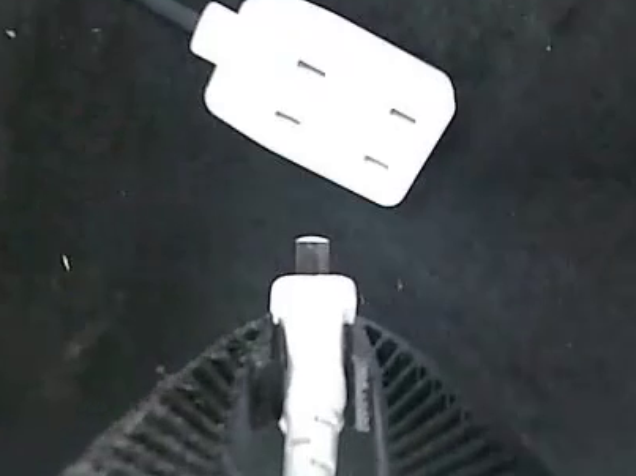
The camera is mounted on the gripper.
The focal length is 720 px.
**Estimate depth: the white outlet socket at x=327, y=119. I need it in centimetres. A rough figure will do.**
The range from the camera to the white outlet socket at x=327, y=119 is 15cm.

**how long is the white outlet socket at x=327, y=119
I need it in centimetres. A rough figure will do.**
Taking its longest dimension, the white outlet socket at x=327, y=119 measures about 6cm.

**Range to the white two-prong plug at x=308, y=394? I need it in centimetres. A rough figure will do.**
The camera is separated from the white two-prong plug at x=308, y=394 by 11cm.

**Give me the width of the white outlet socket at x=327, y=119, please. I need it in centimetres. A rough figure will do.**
A grasp on the white outlet socket at x=327, y=119 requires a jaw opening of about 3cm.

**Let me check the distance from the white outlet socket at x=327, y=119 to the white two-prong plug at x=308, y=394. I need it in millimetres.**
From the white outlet socket at x=327, y=119 to the white two-prong plug at x=308, y=394 it is 63mm.

